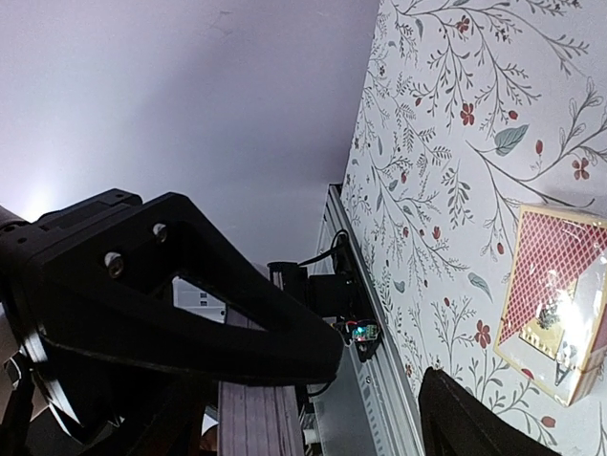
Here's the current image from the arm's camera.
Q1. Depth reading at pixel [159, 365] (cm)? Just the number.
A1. 6.8

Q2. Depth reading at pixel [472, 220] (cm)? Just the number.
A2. 21.9

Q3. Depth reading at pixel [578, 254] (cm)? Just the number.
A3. 11.1

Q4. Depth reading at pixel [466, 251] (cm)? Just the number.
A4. 22.5

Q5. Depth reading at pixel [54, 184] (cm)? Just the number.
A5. 50.0

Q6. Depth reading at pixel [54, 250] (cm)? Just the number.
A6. 6.4

